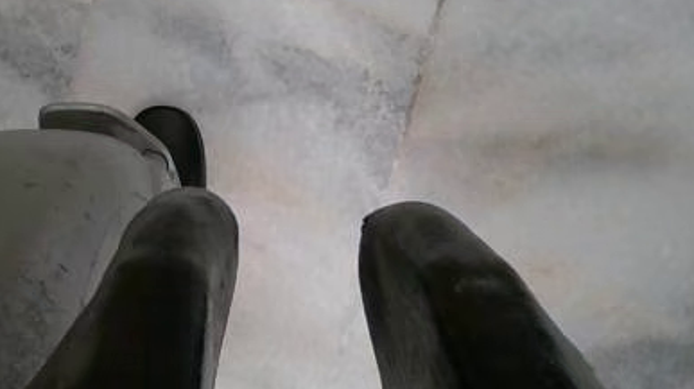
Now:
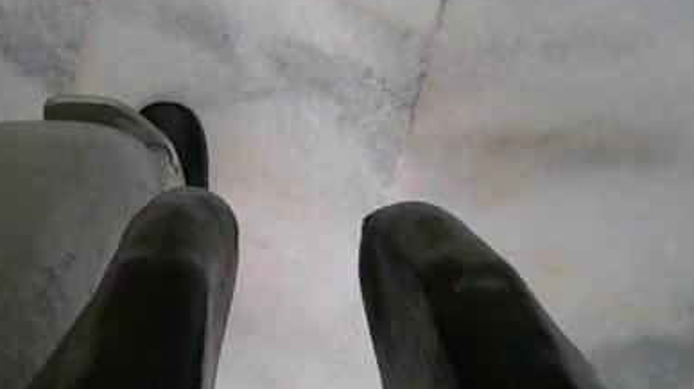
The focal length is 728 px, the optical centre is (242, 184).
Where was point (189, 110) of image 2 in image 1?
[186, 114]
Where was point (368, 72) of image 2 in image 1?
[365, 75]
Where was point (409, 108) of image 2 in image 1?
[406, 111]
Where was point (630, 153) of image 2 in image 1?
[625, 156]
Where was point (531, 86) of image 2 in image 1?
[527, 90]
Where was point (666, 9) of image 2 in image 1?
[660, 13]
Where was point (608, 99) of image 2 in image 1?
[604, 102]
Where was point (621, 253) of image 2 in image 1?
[617, 256]
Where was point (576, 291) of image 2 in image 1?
[572, 293]
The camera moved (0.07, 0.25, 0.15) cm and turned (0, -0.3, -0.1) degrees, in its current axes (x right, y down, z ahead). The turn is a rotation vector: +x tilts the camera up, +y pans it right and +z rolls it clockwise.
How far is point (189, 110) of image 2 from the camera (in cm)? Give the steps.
Same point in image 1: (186, 114)
Lens distortion: small
Without the rotation = (186, 114) rotated by (0, 0.3, 0.1) degrees = (190, 114)
Shift in y = 114 − 110 = 4 px, too small to triangulate
Depth ≈ 61.3 cm
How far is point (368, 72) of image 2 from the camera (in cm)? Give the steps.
Same point in image 1: (365, 75)
Lens distortion: small
Without the rotation = (365, 75) rotated by (0, 0.3, 0.1) degrees = (369, 75)
Shift in y = 75 − 72 = 3 px, too small to triangulate
Depth ≈ 61.4 cm
